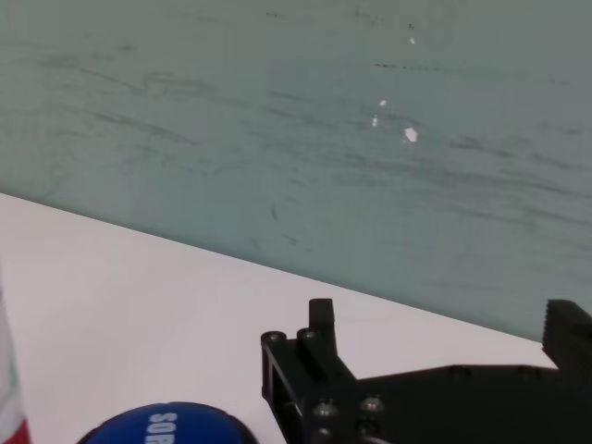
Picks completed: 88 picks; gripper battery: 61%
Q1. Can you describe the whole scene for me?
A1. A white surface meets a scuffed grey-green wall that has dark streaks and a few chipped white spots. Black mechanical parts with screws fill the lower right, and a rounded blue object with white lettering peeks in at the bottom. A partly seen white and red item stands at the left edge.

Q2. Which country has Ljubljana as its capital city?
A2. Slovenia

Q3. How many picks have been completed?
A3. A total of 88 picks have been completed.

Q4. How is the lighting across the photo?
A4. The lighting is fairly soft and even, though the black parts at the bottom look very dark.

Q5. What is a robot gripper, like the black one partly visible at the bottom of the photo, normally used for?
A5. It is normally used for grasping and holding objects so they can be moved.

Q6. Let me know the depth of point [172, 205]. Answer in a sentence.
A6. The camera is 49.8 cm from point [172, 205].

